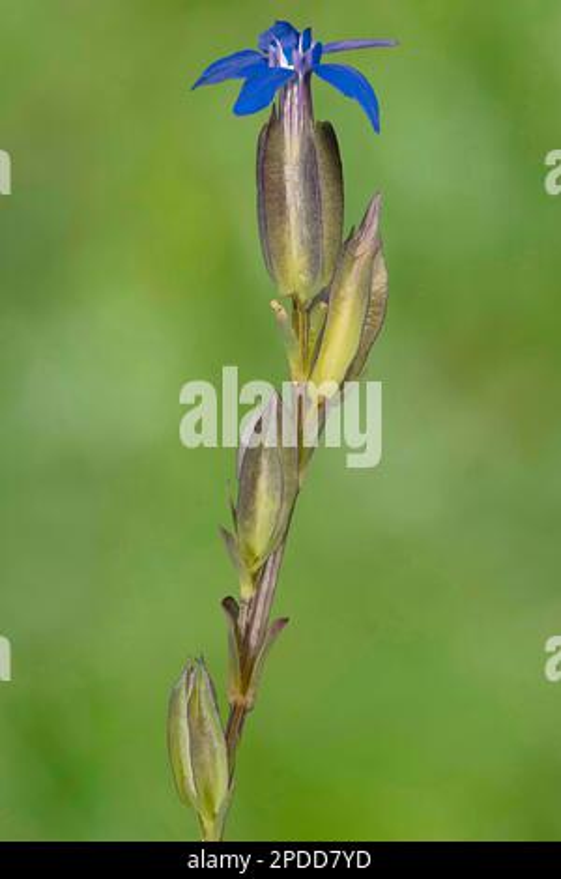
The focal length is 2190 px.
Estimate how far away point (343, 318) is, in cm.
20.8
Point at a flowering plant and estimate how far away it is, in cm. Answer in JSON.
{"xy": [315, 358], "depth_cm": 20.9}
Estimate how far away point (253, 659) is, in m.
0.21
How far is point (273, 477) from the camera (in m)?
0.21
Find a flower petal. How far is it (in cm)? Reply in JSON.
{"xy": [232, 68], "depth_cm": 21.2}
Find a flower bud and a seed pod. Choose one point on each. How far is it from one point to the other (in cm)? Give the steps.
Flower bud: pixel (262, 492), depth ≈ 20.7 cm
Seed pod: pixel (352, 307), depth ≈ 20.9 cm
Offset in the image plane ≈ 2.0 cm
Depth offset = 20.9 - 20.7 = 0.2 cm
Straight-line distance = √(offset in the image plane² + depth offset²) = √(2.0² + 0.2²) = 2.0 cm
